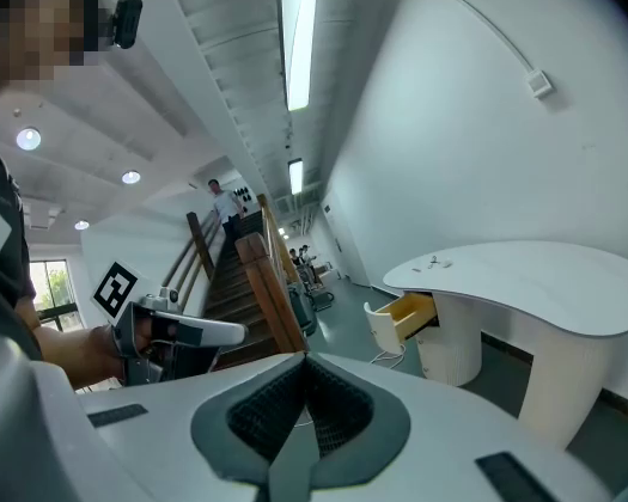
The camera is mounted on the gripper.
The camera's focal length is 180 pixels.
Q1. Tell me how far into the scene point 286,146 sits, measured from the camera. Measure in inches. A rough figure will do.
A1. 94in

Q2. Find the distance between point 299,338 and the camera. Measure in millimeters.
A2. 1047mm

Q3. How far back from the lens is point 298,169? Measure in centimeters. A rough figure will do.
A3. 252cm

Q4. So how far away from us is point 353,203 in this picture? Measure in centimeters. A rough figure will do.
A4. 263cm

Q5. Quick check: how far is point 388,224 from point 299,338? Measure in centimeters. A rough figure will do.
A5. 152cm

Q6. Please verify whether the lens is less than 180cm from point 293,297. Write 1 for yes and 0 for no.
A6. 0

